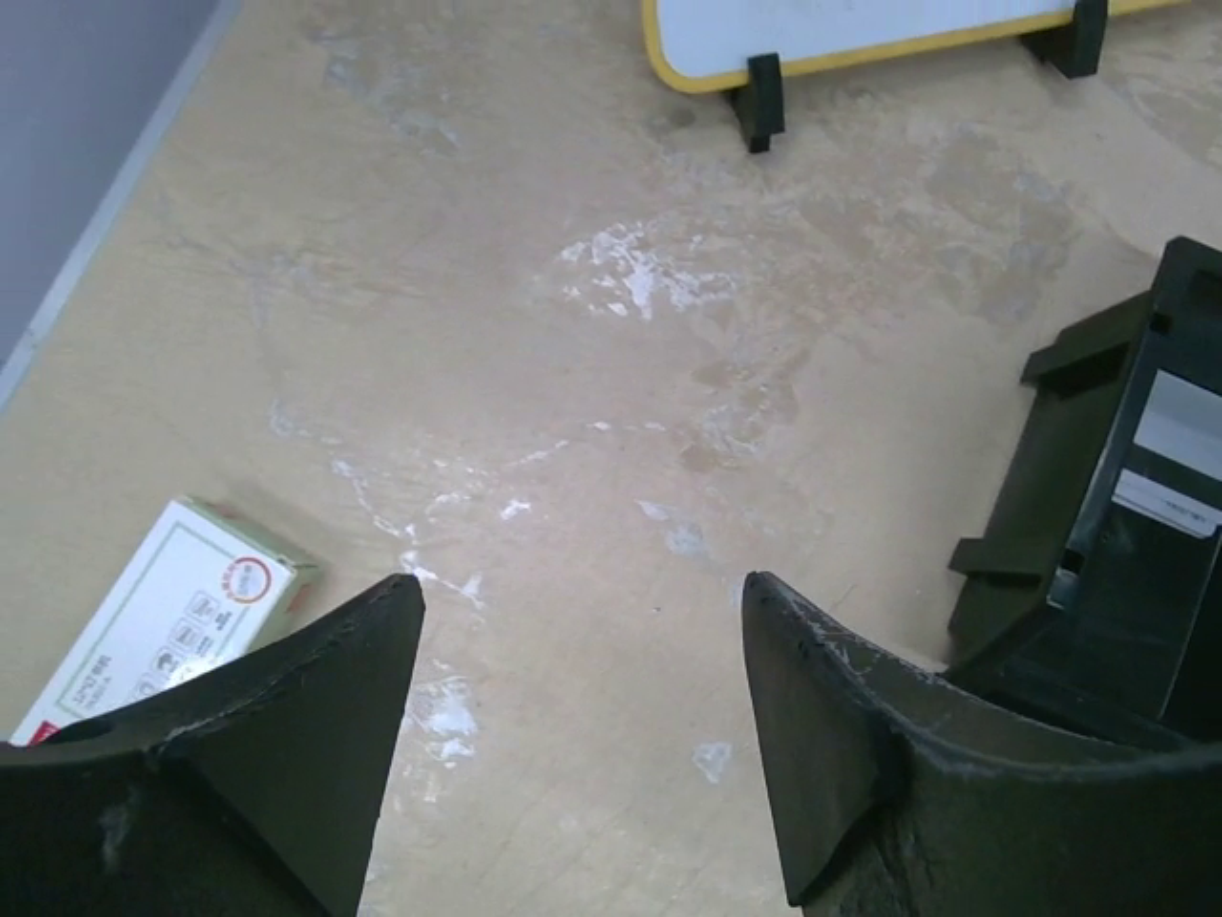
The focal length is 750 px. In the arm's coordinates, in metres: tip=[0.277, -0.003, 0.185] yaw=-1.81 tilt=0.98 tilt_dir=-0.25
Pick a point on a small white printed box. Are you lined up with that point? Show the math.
Small white printed box: pixel (163, 612)
Where the gripper would land, going straight down: (589, 583)
Error right in the image ≈ -0.159 m
Error up in the image ≈ -0.010 m
Image right, in the arm's axes = (cos(yaw), sin(yaw)) = (cos(-1.81), sin(-1.81)) = (-0.237, -0.972)
Image up, in the arm's axes = (-sin(yaw), cos(yaw)) = (0.972, -0.237)
Move = error right * image right + error up * image up = -0.159 * (-0.237, -0.972) + (-0.010) * (0.972, -0.237) = (0.028, 0.157) m
Target = tip + move = (0.277, -0.003) + (0.028, 0.157) = (0.305, 0.154) m
Length of the move = sqrt(0.028^2 + 0.157^2) = 0.159 m
Lined up (within 0.02 m)? 0.159 >= 0.02, so no
